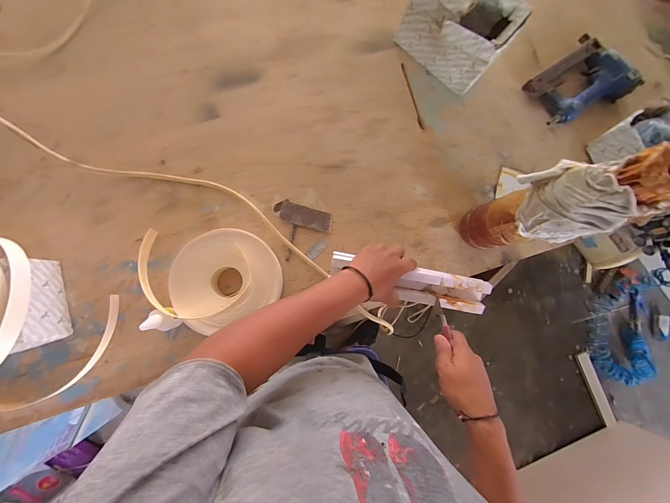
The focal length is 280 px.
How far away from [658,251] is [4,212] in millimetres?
2031

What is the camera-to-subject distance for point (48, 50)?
523mm

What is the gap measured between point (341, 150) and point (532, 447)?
178.8cm

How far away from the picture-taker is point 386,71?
0.595m

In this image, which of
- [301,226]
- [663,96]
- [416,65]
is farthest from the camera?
[663,96]

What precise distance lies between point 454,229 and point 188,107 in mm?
573

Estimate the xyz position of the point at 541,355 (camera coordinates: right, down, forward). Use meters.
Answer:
(1.078, 0.545, 1.479)

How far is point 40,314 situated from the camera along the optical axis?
417 millimetres

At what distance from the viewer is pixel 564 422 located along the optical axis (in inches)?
56.70

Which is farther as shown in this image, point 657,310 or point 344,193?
point 657,310

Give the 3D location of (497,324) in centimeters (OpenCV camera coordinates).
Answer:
(85.0, 38.0, 148.4)

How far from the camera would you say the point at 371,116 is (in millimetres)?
578

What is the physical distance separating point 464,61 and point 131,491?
727 millimetres

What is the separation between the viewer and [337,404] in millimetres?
322

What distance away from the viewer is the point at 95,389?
47.2 cm

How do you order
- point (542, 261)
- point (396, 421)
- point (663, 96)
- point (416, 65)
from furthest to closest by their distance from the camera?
1. point (542, 261)
2. point (663, 96)
3. point (416, 65)
4. point (396, 421)

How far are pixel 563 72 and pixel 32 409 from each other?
1199 millimetres

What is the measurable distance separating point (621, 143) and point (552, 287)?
1.179 metres

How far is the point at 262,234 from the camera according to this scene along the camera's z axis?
52.5 centimetres

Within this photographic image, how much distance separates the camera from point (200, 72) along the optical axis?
21.76 inches

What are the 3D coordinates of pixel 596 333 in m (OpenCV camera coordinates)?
(1.368, 0.429, 1.480)

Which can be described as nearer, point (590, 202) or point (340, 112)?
point (590, 202)

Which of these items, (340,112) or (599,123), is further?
(599,123)
